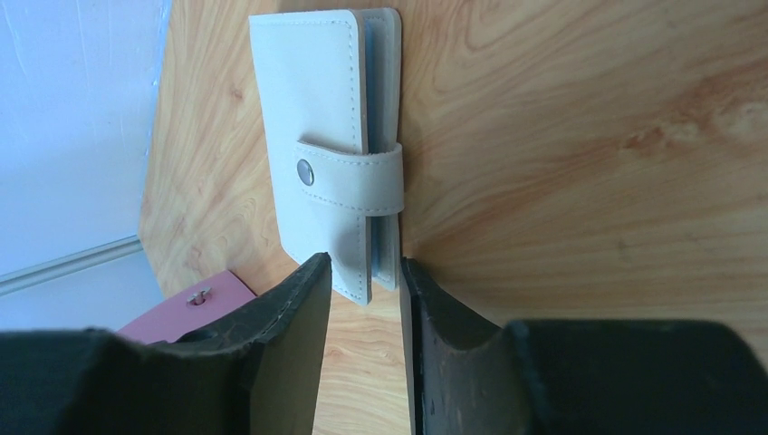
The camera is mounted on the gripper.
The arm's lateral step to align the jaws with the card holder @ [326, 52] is 1.1 cm to the left.
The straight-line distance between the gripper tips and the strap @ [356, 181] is 3.5 cm.
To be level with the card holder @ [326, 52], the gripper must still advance 3.7 cm.
